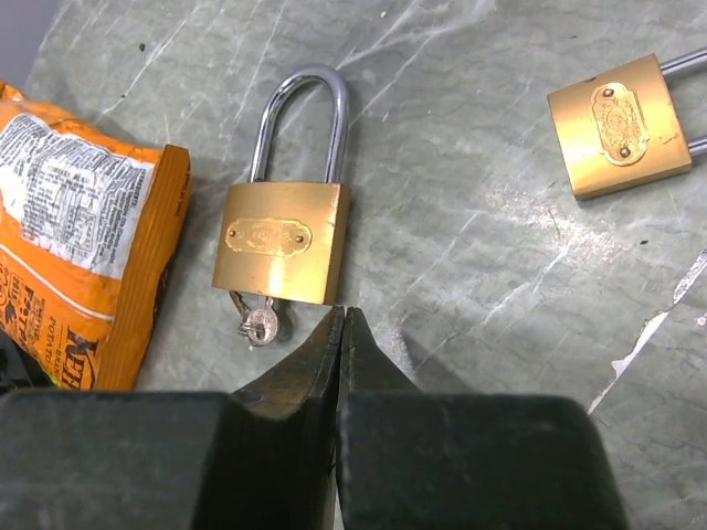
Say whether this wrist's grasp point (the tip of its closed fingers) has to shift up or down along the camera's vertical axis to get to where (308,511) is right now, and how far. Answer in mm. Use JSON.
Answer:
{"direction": "down", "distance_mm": 23}

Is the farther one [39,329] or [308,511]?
[39,329]

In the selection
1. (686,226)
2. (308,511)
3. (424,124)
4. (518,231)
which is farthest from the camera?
(424,124)

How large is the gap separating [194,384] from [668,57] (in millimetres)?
239

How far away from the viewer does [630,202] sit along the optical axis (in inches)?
5.29

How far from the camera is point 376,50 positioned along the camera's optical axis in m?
0.194

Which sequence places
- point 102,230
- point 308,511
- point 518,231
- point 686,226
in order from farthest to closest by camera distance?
point 102,230 > point 518,231 > point 686,226 > point 308,511

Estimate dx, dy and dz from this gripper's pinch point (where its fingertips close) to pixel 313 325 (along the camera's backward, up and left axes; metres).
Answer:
(-0.040, -0.009, 0.016)

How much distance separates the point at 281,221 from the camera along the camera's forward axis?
0.186 meters

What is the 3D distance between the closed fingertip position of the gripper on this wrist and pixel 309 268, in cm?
3.5

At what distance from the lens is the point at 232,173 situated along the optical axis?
0.231m

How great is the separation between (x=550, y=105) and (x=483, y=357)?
0.285ft

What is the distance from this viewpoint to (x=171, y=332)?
238 millimetres

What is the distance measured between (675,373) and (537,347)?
0.123 ft

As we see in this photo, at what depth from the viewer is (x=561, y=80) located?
15.0 centimetres

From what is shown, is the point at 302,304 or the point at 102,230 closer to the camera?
the point at 302,304

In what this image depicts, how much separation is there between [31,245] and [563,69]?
28.1cm

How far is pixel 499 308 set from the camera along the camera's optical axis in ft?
0.493

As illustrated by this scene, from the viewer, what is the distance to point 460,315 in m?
0.157

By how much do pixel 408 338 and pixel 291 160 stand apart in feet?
0.341

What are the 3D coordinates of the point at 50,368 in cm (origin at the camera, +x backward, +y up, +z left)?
(-24.3, -6.0, 17.6)

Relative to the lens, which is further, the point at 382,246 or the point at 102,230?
the point at 102,230

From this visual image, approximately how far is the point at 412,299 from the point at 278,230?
64 millimetres

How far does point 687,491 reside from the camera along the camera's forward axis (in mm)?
118

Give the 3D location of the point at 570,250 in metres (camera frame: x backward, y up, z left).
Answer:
(-0.141, 0.004, -0.068)

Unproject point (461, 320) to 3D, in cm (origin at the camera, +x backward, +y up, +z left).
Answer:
(-15.7, -2.1, -3.6)

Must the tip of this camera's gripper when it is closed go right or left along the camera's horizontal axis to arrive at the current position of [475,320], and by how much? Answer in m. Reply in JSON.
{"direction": "right", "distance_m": 0.046}
